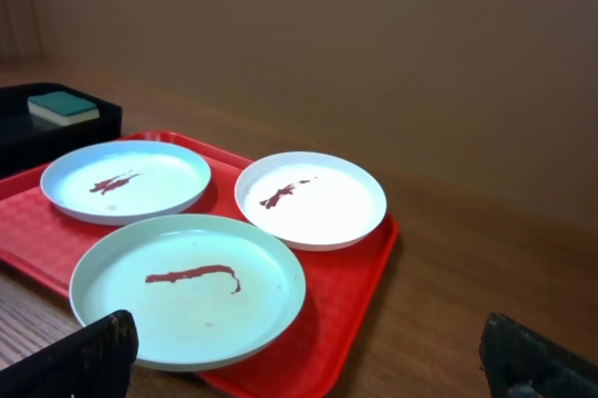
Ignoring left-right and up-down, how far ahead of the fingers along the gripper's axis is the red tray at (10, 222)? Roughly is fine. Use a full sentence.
The fingertips would come level with the red tray after a forward move of 24 centimeters.

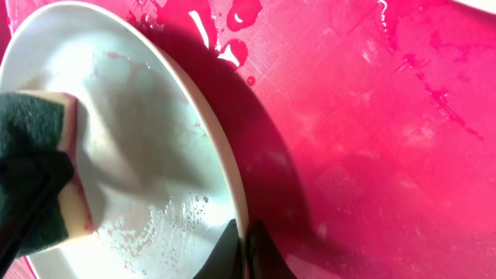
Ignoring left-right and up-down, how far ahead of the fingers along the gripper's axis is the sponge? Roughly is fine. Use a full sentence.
The fingertips would come level with the sponge after a forward move of 5 centimeters.

